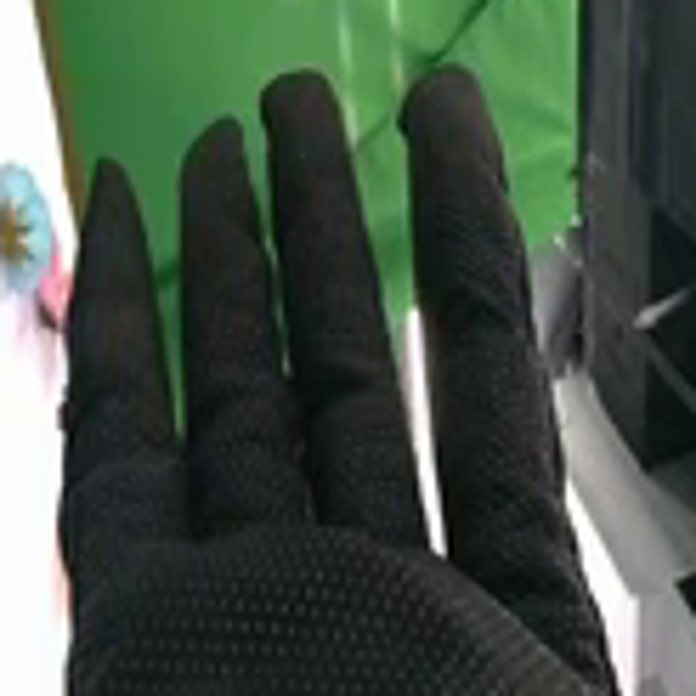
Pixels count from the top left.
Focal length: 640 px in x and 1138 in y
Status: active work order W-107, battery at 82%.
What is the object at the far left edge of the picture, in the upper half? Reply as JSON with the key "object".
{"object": "flower"}
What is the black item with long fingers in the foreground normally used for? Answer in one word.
Protection
closer to camera: the spot at pixel <302, 8> or the light blue flower seen at <19, 229>?
I'd say the light blue flower seen at <19, 229>.
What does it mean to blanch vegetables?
Boil briefly, then cool in ice water
distance camera the spot at pixel <659, 348>
Estimated at 12.6 feet.
Measure the straight-line distance from the spot at pixel <302, 8> to the light blue flower seen at <19, 229>.
I get 4.3 feet.
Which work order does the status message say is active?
The active work order is W-107.
distance camera the spot at pixel <676, 195>
That's 10.9 feet.
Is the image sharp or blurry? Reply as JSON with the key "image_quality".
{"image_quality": "blurry"}
